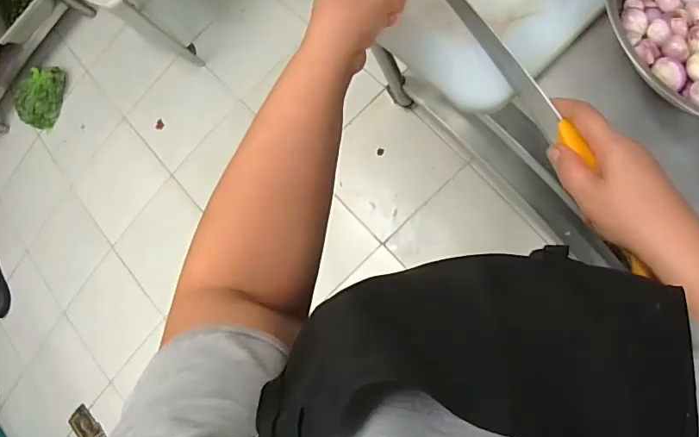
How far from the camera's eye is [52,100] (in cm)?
162.9

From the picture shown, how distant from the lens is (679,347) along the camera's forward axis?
211 mm

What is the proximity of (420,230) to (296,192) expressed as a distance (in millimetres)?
974

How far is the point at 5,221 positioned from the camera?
5.581 feet

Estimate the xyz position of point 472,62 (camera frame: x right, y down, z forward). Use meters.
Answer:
(0.111, -0.145, 0.466)

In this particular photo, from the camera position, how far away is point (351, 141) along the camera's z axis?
136.6 cm

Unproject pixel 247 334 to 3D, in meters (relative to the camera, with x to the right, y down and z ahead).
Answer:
(-0.055, 0.062, 0.279)

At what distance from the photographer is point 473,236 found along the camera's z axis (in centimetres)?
128.0

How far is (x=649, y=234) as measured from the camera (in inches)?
11.73

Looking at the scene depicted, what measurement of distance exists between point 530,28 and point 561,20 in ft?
0.111

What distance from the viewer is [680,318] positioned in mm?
227

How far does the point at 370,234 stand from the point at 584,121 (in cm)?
99.5

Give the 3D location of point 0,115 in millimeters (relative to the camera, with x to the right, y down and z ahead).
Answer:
(-1422, -488, 1843)

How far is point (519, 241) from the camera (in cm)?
122.4

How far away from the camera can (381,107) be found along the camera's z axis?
1.346 m
